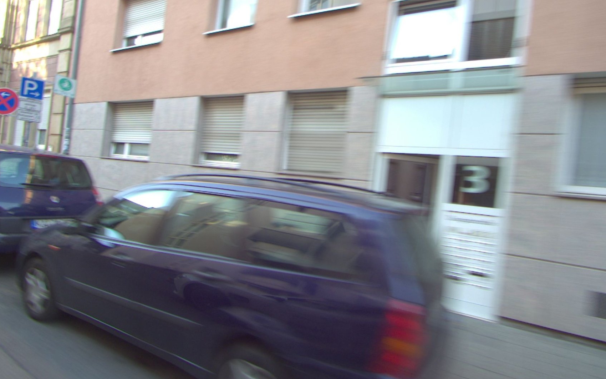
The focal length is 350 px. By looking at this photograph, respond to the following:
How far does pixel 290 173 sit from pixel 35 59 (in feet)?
36.5

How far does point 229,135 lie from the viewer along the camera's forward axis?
289 inches

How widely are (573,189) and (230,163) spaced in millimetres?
5744

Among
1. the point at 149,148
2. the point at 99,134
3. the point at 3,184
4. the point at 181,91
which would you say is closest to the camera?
the point at 3,184

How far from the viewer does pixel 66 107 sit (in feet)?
34.5

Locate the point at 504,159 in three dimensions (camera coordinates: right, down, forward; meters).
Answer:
(2.67, -0.38, 4.63)

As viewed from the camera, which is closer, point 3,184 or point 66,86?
point 3,184

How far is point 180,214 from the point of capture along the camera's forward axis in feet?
8.69

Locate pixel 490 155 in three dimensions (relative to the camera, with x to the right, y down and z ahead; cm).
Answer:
(252, -44, 471)

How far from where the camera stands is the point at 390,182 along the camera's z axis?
6599 millimetres

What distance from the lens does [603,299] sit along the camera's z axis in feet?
12.9

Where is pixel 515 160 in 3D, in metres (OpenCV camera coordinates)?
(2.72, -0.35, 4.49)

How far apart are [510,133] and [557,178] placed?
0.76 metres

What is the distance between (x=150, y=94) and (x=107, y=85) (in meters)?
1.92

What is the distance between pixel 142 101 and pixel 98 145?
1.95 meters

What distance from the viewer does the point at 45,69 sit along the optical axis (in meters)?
11.6

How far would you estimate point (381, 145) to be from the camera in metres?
5.46

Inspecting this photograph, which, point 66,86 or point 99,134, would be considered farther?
point 99,134

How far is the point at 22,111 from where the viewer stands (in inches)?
299

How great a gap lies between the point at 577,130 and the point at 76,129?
37.6ft

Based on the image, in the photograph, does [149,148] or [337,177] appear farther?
[149,148]

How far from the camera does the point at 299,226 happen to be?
2263mm

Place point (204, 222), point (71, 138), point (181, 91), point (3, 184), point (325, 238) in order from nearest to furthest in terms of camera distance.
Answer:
point (204, 222) < point (325, 238) < point (3, 184) < point (181, 91) < point (71, 138)
